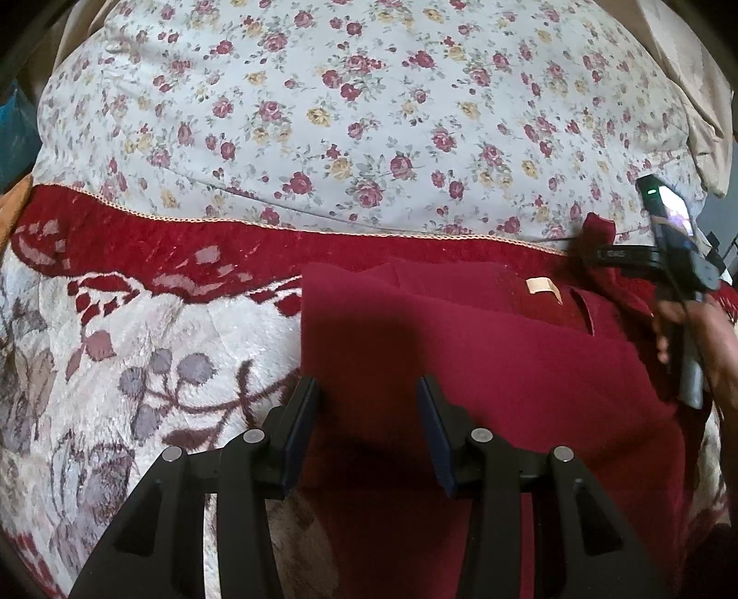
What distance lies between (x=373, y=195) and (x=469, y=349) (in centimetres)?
21.4

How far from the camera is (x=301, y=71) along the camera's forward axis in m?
0.231

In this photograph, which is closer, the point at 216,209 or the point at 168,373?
the point at 168,373

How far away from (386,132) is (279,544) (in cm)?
35.0

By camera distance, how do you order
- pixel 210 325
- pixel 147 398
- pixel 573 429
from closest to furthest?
1. pixel 573 429
2. pixel 147 398
3. pixel 210 325

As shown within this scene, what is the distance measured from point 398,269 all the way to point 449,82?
0.799ft

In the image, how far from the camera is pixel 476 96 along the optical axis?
24.9 cm

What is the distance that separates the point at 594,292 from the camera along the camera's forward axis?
0.943ft

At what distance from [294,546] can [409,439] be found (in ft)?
0.261

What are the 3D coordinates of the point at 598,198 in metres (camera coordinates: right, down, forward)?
(0.347, -0.168, 0.300)

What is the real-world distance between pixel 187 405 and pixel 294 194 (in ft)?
0.772

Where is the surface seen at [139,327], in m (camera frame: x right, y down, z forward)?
(-0.174, 0.014, 0.163)

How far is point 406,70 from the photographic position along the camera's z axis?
9.12 inches

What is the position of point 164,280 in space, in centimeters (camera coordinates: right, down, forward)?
(-18.2, -2.5, 20.3)

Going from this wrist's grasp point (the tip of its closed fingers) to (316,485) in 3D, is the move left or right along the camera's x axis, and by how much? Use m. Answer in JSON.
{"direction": "left", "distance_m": 0.024}

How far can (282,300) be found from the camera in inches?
8.22

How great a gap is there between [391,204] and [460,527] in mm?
296

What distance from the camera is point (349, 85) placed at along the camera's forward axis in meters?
0.238

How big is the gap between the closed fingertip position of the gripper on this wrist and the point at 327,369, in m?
0.021

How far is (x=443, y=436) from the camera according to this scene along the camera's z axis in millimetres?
80

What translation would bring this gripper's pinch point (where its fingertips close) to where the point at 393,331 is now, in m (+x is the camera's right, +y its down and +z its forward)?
(0.013, -0.023, 0.016)

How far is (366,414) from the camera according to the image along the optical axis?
12.0 cm

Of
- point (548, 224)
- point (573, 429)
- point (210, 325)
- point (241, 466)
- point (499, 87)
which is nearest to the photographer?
point (241, 466)

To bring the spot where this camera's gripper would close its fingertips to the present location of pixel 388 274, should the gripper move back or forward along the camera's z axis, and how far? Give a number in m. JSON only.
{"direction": "forward", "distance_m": 0.084}

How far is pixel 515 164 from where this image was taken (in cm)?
28.0

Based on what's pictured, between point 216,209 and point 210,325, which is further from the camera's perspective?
point 216,209
